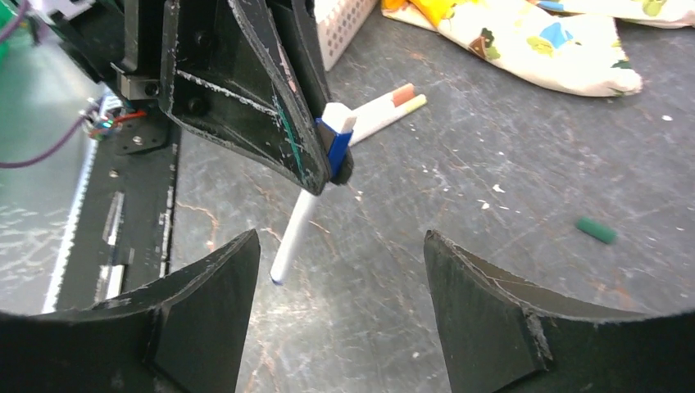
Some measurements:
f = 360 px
i need the depth for point (493,39)
I need it in cm. Return JSON. Answer: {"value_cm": 42.3}
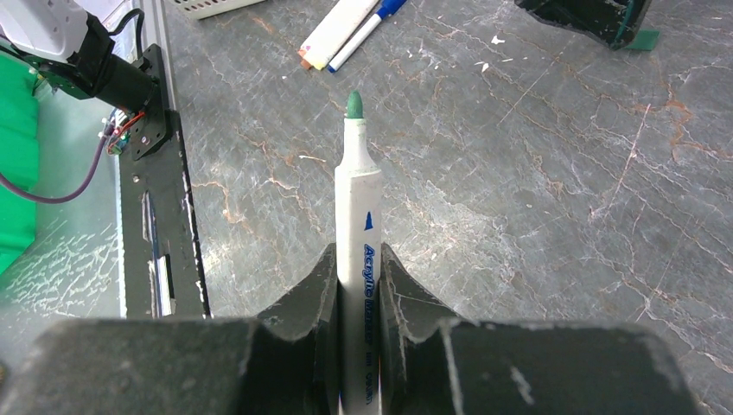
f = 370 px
i need the depth for point (574,277)
I need it in cm. Return JSON. Answer: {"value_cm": 23.0}
